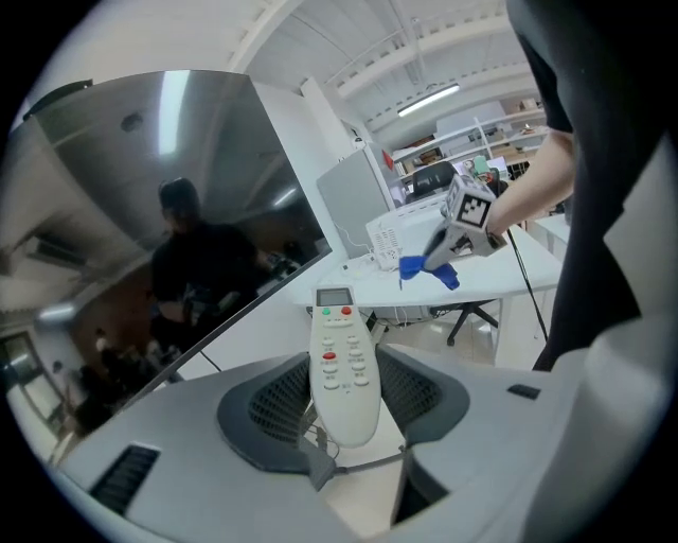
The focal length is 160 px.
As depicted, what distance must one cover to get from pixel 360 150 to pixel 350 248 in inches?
30.41

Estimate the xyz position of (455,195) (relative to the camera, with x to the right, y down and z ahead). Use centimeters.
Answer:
(17.8, -11.3, 20.4)

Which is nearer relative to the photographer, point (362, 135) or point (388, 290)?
point (388, 290)

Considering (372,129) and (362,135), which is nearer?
(362,135)

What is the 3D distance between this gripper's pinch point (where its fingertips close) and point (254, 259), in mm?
287

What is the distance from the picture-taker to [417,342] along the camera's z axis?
120.4 centimetres

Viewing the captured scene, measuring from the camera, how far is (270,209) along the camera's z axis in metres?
0.351

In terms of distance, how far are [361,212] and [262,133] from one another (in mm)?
909

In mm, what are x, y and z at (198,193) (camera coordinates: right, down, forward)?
(-278, -148, 235)

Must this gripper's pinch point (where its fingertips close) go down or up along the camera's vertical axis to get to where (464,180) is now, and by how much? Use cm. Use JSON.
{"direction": "up", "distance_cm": 19.4}

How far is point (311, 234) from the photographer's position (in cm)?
43.3

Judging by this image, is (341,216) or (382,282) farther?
(341,216)

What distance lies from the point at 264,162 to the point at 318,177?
1.095m

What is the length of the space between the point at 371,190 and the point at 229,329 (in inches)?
47.11

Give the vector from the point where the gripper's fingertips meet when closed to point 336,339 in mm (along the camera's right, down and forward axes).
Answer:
(-11, 0, 4)

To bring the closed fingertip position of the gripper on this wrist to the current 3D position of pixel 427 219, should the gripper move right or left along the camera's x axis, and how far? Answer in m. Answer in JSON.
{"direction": "right", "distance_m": 0.326}

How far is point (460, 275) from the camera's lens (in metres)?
0.480

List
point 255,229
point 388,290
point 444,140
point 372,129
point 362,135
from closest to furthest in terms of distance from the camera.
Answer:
point 255,229 → point 388,290 → point 362,135 → point 444,140 → point 372,129

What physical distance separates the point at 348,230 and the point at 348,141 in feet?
3.949

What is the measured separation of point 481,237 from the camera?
219 millimetres

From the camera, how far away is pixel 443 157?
2.938 m

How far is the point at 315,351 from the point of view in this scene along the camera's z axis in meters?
0.106

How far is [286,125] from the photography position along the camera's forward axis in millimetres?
1099

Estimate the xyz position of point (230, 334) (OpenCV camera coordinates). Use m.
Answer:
(-0.519, 0.313, 0.640)

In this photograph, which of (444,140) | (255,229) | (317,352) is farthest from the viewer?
(444,140)

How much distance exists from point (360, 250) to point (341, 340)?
1.229 metres

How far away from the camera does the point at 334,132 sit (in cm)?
157.5
